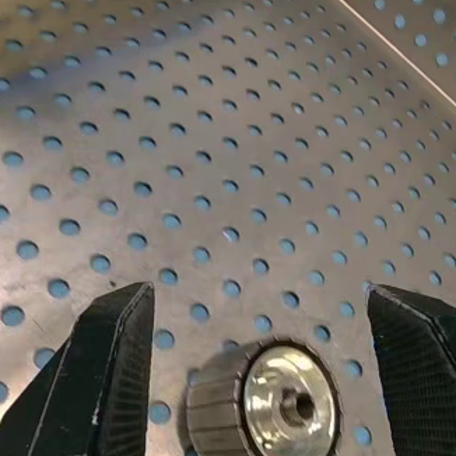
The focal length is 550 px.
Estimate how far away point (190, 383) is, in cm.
15.4
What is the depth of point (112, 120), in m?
0.198
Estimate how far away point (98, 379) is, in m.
0.070
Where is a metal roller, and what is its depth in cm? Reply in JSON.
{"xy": [263, 404], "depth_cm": 13.3}
